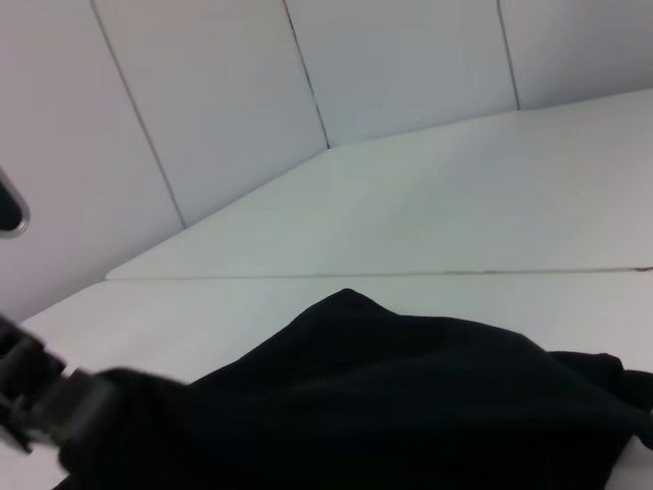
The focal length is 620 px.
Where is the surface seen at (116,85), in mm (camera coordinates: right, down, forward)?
(-326, -243, 941)

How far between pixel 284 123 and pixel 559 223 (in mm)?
748

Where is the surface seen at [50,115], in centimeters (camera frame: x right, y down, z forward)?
(-39.3, -18.2, 87.0)

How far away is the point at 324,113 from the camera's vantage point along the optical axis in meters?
1.262

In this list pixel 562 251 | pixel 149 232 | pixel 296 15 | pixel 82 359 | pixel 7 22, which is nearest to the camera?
pixel 562 251

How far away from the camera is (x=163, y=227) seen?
1.007m

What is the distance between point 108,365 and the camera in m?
0.561

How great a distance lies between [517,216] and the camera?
1.929 ft

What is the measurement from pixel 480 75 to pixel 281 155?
0.393 meters

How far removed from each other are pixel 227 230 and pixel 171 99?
25.8cm

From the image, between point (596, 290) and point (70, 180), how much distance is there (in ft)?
2.432

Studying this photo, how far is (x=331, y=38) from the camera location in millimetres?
1176

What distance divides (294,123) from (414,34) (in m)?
0.286

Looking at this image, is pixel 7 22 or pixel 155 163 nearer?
pixel 7 22

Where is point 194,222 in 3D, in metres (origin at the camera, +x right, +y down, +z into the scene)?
(-0.235, -0.041, 1.051)

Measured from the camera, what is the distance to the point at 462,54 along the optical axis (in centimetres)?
105.3

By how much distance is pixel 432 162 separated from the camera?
35.53 inches

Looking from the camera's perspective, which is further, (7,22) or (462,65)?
(462,65)

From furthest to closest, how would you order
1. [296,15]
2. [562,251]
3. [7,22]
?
[296,15] > [7,22] > [562,251]

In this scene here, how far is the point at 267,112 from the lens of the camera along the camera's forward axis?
1164 mm

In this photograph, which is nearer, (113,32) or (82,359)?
(82,359)

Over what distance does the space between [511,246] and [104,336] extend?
0.415 m

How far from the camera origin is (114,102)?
940 millimetres
